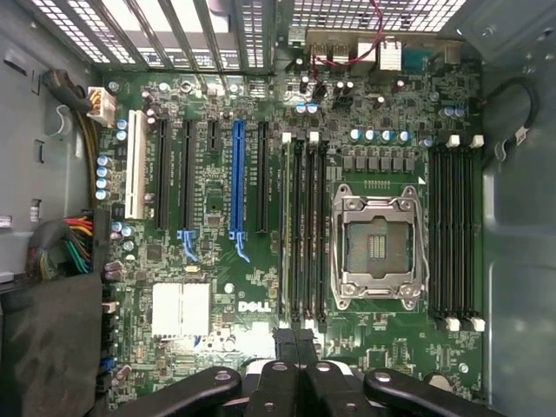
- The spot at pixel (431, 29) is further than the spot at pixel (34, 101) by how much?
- The spot at pixel (431, 29) is 3.9 cm farther back.
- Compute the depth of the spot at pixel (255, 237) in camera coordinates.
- Depth: 28.2 cm.
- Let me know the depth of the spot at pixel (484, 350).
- 28.1 cm from the camera.
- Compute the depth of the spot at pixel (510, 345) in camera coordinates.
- 25.6 cm from the camera.
